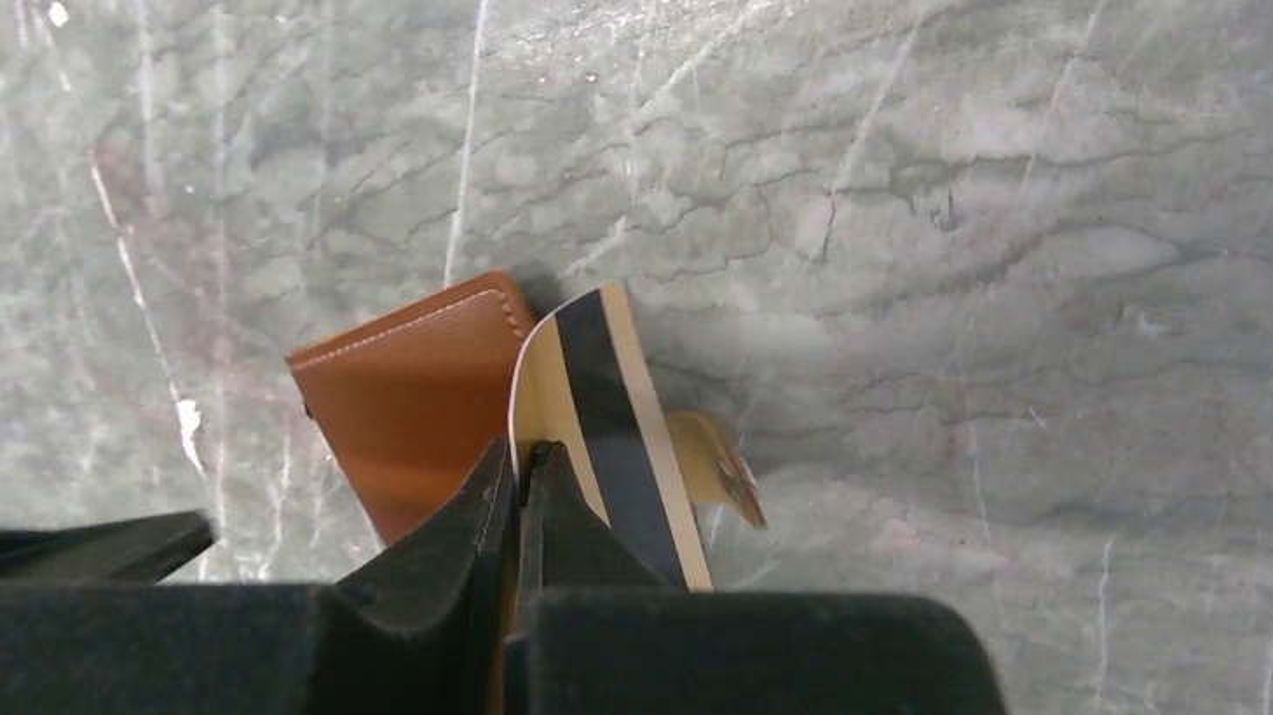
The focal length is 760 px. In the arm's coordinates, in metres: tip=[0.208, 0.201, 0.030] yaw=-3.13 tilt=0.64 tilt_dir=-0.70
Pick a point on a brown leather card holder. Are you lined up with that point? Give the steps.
Brown leather card holder: at (407, 379)
Going straight down, the gripper lands at: (569, 416)
Offset right in the image ≈ -0.042 m
Offset up in the image ≈ -0.001 m
Image right, in the arm's axes = (cos(yaw), sin(yaw)) = (cos(-3.13), sin(-3.13)) = (-1.000, -0.012)
Image up, in the arm's axes = (-sin(yaw), cos(yaw)) = (0.012, -1.000)
Move = offset right · image right + offset up · image up = -0.042 · (-1.000, -0.012) + (-0.001) · (0.012, -1.000) = (0.042, 0.002) m
Target = tip + move = (0.208, 0.201) + (0.042, 0.002) = (0.250, 0.203) m
Distance to move = √(0.042² + 0.002²) = 0.042 m
Lined up (within 0.02 m)? 0.042 ≥ 0.02, so no
